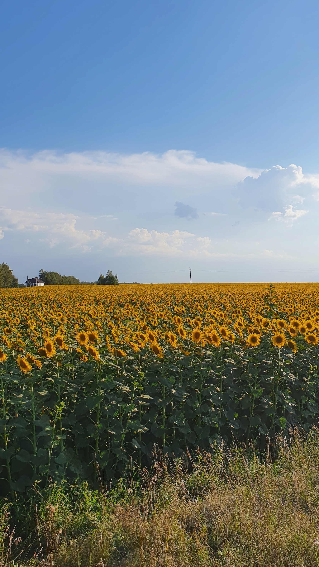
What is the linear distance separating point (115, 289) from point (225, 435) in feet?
108

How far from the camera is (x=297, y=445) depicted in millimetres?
5522

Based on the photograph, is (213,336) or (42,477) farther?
(213,336)

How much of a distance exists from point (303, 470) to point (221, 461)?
0.99 m

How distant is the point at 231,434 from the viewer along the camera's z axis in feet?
19.8

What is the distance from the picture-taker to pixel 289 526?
12.2 feet

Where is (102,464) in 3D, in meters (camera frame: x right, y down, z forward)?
(-0.66, 2.11, 4.77)

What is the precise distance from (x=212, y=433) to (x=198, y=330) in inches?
60.3

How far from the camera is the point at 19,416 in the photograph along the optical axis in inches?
189

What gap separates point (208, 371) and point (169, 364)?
563 mm

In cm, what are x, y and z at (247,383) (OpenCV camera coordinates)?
(135, 156, 626)

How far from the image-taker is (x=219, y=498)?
13.7ft

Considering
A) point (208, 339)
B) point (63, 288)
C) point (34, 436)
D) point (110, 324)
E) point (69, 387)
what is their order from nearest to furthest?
point (34, 436) < point (69, 387) < point (208, 339) < point (110, 324) < point (63, 288)

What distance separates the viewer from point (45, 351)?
17.7 feet

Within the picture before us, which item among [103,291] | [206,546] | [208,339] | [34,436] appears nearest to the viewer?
[206,546]

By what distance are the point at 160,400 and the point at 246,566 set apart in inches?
87.8

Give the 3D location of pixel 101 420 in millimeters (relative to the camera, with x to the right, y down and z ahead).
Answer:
(-706, 1681, 4997)

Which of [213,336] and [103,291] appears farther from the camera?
[103,291]

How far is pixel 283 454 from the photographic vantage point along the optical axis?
17.8ft

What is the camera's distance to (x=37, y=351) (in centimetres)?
593

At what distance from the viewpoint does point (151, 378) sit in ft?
18.5

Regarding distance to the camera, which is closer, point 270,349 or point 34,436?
point 34,436

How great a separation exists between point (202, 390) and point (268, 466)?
1.27 m
